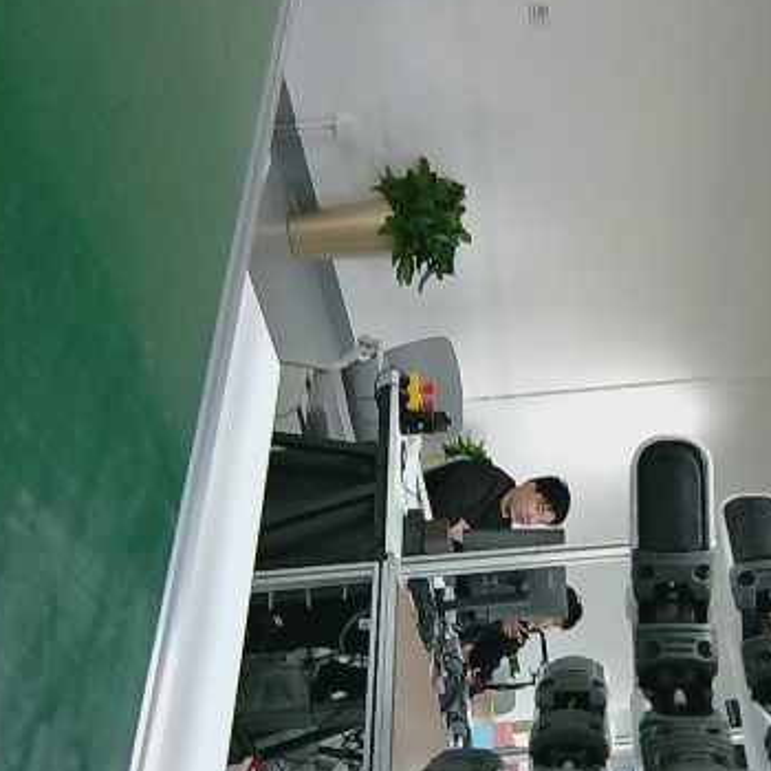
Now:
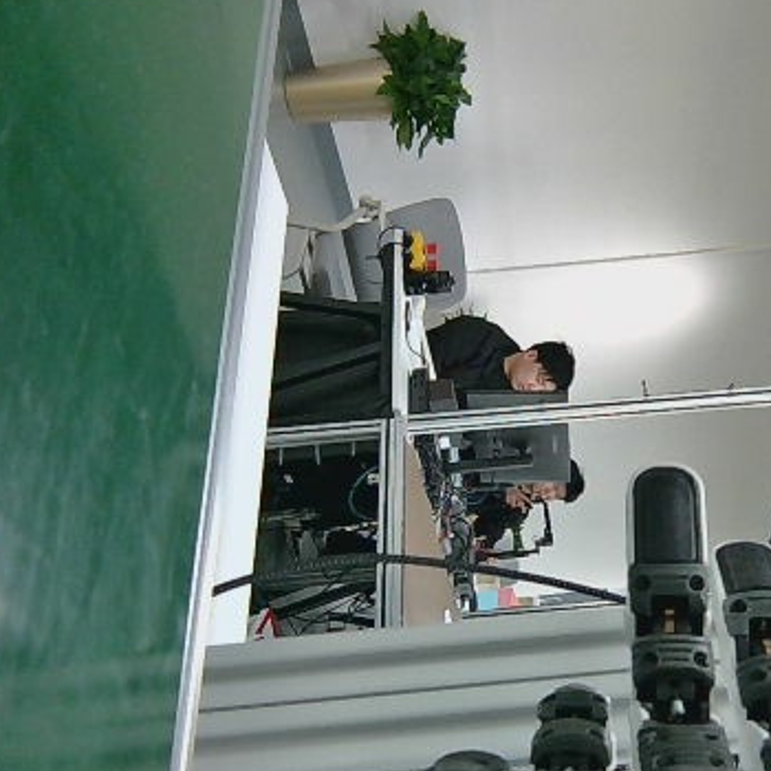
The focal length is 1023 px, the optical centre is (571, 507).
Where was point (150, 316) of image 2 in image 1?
[37, 743]
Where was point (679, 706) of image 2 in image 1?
moved
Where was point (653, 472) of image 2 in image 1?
moved
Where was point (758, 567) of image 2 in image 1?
moved
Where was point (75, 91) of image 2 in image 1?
out of view
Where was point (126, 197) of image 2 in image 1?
[8, 612]
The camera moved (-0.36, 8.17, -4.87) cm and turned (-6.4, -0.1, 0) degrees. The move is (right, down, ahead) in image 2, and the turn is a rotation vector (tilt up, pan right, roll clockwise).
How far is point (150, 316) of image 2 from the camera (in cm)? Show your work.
Same point in image 1: (37, 743)
Lens distortion: small
Without the rotation = (37, 743) rotated by (6.4, 0.1, 0) degrees = (49, 625)
Disparity in y = 625 − 316 = 309 px
Pixels from centre = 625 − 507 = 118 px
Depth = (focal length × move down − pixels from centre × move ahead) / disparity = (1023 × 8.17 − 118 × (-4.87)) / 309 = (8357.91 − (-574.66)) / 309 = 8932.57 / 309 = 28.9 cm
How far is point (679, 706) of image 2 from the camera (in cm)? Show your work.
Same point in image 1: it moved, so can't triangulate
Depth ≈ 20.7 cm
